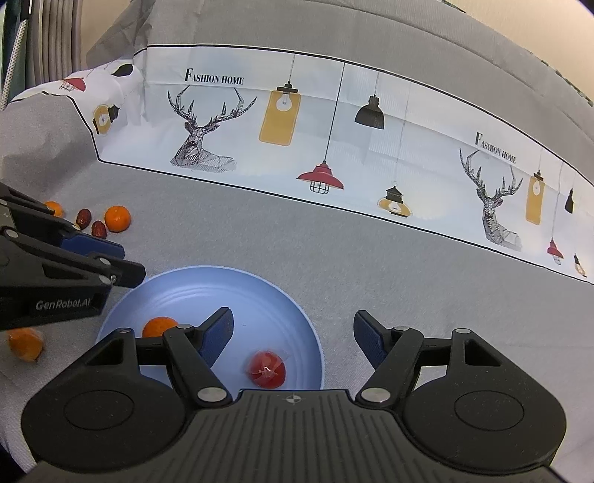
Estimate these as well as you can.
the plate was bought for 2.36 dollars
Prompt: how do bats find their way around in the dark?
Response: many bats make high-pitched calls and listen for the echoes.

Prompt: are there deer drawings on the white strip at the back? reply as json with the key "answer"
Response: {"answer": "yes"}

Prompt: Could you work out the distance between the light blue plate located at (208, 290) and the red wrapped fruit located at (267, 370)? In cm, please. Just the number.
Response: 11.1

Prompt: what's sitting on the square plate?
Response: the plate is actually round, and it has an orange fruit and a red item on it.

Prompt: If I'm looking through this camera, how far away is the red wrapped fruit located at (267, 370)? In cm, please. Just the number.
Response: 20.6

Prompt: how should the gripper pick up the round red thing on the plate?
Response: gently, without squeezing hard

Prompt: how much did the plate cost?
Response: 2.36 dollars

